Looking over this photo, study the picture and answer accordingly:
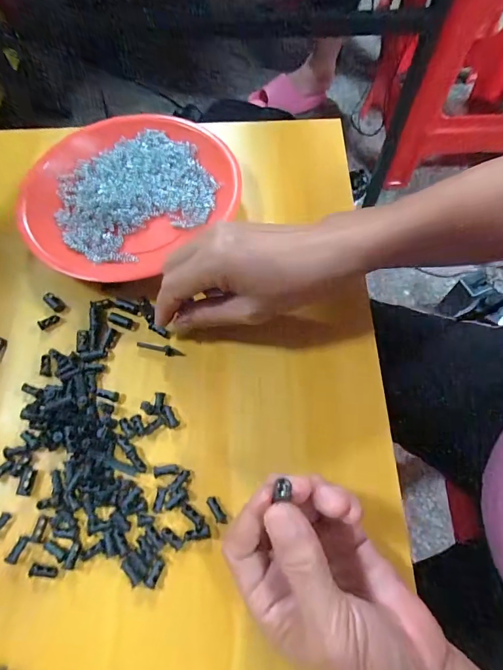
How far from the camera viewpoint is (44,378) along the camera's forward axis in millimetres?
296

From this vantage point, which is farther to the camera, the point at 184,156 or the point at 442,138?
the point at 442,138

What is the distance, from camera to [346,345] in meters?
0.30

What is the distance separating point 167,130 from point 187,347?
0.23m

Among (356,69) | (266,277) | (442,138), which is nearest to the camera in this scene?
(266,277)

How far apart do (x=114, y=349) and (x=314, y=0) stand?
2.17m

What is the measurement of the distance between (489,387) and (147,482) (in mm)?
332

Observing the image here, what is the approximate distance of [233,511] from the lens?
0.838 ft

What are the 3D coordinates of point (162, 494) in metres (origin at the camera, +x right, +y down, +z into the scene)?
(-0.059, 0.106, 0.257)

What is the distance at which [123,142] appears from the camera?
379mm

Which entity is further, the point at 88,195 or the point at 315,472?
the point at 88,195

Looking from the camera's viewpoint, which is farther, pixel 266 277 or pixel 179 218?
pixel 179 218

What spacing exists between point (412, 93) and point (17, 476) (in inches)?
52.08

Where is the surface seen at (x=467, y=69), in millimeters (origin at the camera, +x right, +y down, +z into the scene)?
(637, -781, 1132)

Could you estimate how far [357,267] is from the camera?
25.2cm

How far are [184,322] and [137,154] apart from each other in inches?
7.75

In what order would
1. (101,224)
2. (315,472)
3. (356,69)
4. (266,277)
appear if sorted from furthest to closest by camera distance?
(356,69), (101,224), (315,472), (266,277)

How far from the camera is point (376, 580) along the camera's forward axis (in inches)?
8.36

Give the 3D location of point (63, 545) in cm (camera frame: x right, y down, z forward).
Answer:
(-12.1, 13.6, 24.8)

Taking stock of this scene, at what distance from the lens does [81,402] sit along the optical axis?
0.28 metres

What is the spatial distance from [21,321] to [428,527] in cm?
76.7

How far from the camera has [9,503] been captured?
259mm

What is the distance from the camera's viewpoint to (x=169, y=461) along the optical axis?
27.1cm
